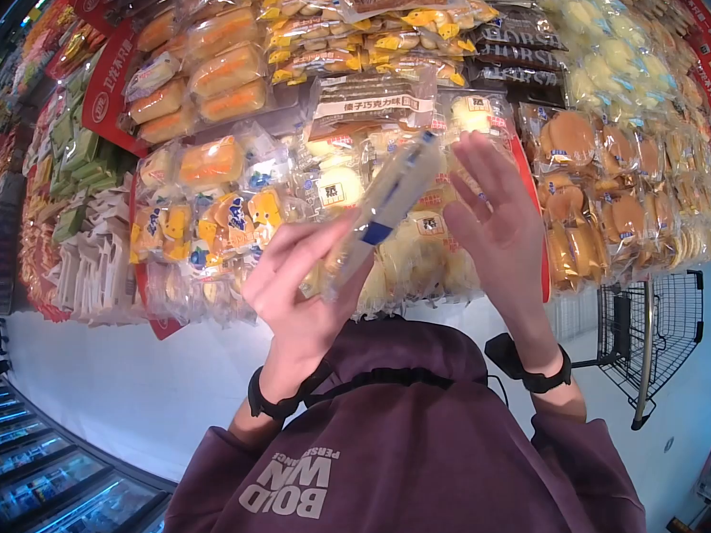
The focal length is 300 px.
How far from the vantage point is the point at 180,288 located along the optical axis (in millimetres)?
379

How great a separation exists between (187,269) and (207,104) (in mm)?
224

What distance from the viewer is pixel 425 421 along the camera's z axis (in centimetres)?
24.8

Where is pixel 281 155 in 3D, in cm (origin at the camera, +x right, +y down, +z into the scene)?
(-10.3, -15.0, 37.2)

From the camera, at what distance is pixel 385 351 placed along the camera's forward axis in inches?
16.39

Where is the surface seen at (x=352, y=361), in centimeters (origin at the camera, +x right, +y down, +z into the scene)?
(-0.6, 14.5, 43.6)

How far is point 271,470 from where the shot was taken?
0.681 ft

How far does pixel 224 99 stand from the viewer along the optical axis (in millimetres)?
315

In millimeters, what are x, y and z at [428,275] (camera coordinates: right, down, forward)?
(88, 11, 347)

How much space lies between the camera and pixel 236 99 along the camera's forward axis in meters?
0.316

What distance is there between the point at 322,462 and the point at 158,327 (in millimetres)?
356

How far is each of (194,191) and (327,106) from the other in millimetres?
210

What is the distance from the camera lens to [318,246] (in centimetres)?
18.1

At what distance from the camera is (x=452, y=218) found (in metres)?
0.186

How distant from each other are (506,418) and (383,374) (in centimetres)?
18.7

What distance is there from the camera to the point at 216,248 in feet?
1.112
